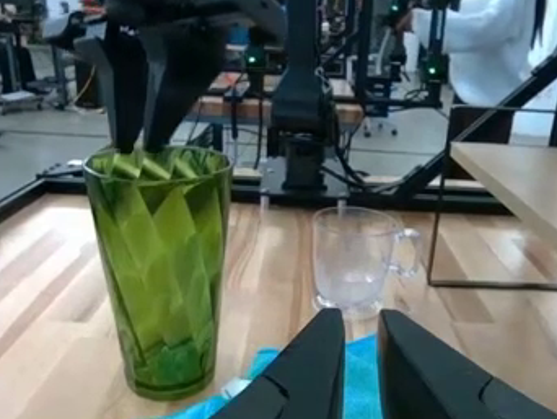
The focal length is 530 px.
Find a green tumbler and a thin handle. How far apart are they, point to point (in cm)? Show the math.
Green tumbler: pixel (158, 193), depth: about 30.4 cm
Thin handle: pixel (404, 271), depth: about 57.0 cm
Difference in the image plane: about 19.3 cm
Depth difference = 57.0 - 30.4 = 26.6 cm
Distance = sqrt(difference in the image plane^2 + depth difference^2) = sqrt(19.3^2 + 26.6^2) = 32.9 cm
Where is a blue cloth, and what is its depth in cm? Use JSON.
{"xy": [360, 413], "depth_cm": 33.9}
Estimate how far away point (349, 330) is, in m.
0.457
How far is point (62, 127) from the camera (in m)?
4.580
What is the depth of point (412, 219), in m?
0.736
